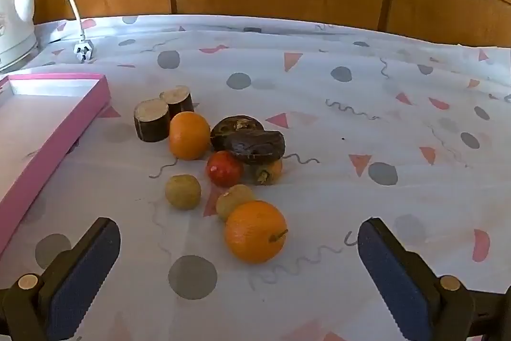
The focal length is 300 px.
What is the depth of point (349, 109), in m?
0.321
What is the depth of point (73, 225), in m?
0.186
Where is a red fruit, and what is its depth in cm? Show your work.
Location: (224, 168)
Opposite edges: (211, 182), (235, 158)
Apparent size = √((235 - 211)² + (182 - 158)²) = 34 px
True size ≈ 2.6 cm
Depth = focal length × true size / apparent size = 300 × 2.6 / 34 = 22.9 cm
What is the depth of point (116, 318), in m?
0.137
